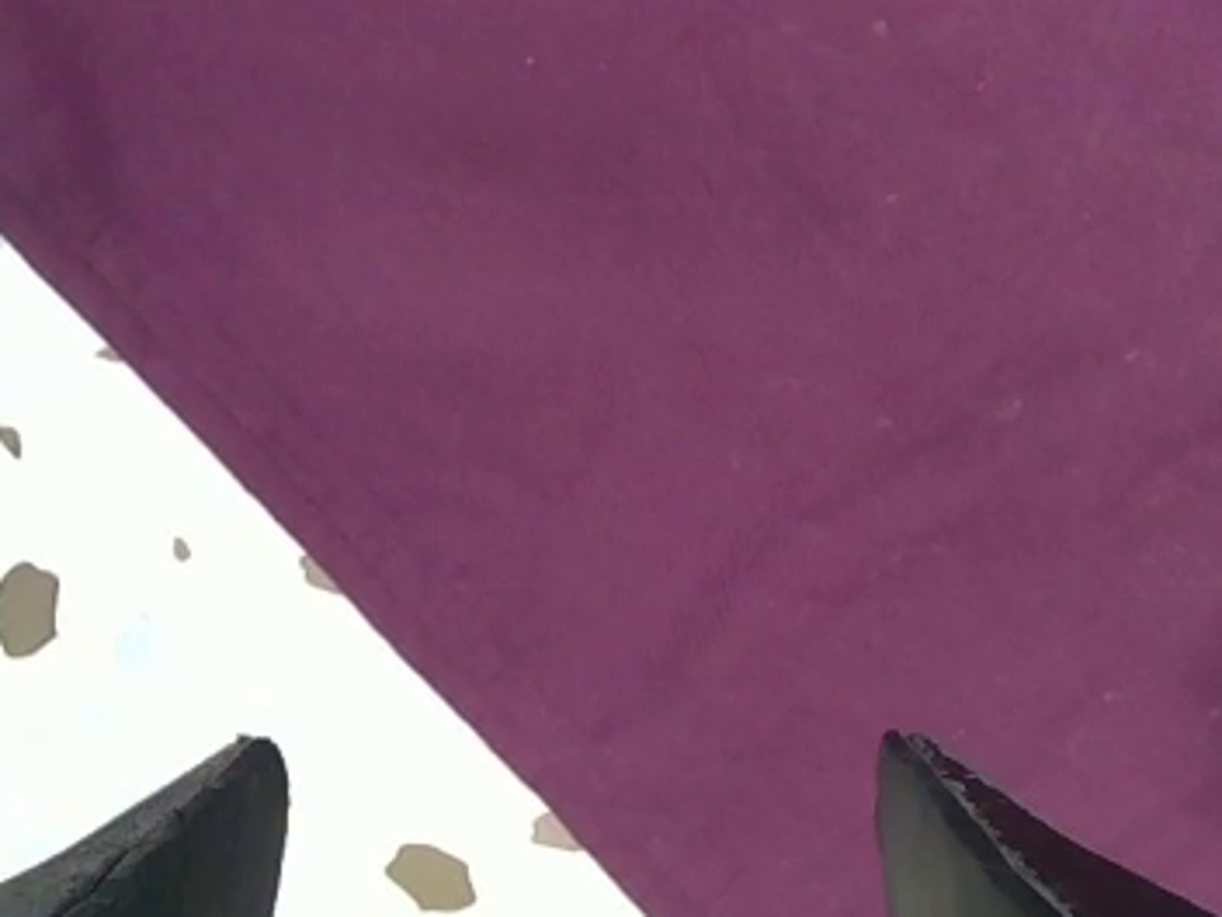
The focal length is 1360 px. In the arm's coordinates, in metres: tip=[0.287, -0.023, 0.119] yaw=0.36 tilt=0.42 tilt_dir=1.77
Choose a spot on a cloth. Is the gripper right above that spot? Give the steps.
Cloth: pixel (810, 206)
Spot straight below the gripper: (562, 426)
Offset right in the image ≈ 0.044 m
Offset up in the image ≈ 0.039 m
Image right, in the arm's axes = (cos(yaw), sin(yaw)) = (cos(0.36), sin(0.36)) = (0.936, 0.352)
Image up, in the arm's axes = (-sin(yaw), cos(yaw)) = (-0.352, 0.936)
Move = offset right × image right + offset up × image up = 0.044 × (0.936, 0.352) + 0.039 × (-0.352, 0.936) = (0.027, 0.052) m
New position = tip + move = (0.287, -0.023) + (0.027, 0.052) = (0.314, 0.029) m
Distance to move = √(0.027² + 0.052²) = 0.059 m
Lined up (within 0.02 m)? 0.059 ≥ 0.02, so no
